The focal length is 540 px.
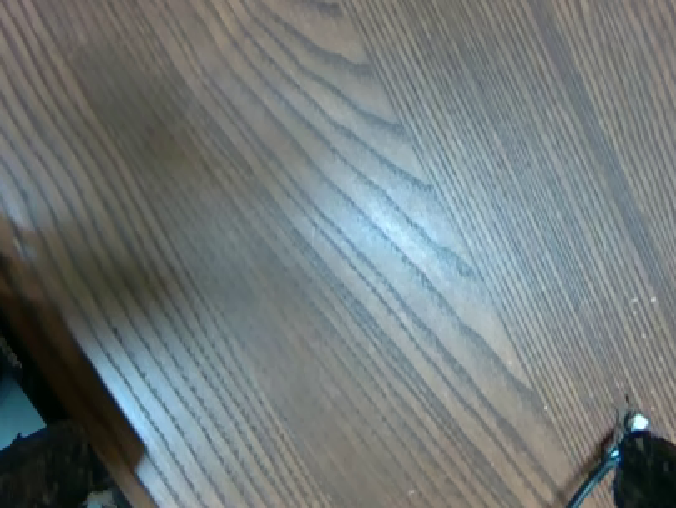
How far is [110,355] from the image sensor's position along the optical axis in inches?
10.28

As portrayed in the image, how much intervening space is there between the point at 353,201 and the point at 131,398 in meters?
0.143

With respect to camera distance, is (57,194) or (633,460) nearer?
(633,460)

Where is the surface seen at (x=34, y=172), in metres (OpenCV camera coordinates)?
(-0.138, -0.037, 0.252)

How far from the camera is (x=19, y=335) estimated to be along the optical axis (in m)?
0.258

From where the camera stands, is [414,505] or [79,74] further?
[414,505]

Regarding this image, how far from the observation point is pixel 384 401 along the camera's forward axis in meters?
0.272

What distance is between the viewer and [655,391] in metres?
0.282

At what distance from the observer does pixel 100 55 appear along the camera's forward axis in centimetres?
25.0

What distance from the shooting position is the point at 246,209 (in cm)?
26.0

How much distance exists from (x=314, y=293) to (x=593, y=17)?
19.3cm

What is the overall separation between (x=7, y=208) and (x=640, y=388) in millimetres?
328

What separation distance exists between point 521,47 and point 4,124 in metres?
0.244

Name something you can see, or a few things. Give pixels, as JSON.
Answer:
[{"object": "small plug", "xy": [635, 425]}]

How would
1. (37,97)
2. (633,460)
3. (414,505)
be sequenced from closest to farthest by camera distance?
(633,460) → (37,97) → (414,505)

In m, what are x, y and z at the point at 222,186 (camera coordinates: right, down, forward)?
(-0.054, -0.032, 0.258)

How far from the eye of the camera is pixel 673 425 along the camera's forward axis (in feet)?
0.935

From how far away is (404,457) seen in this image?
0.276 m
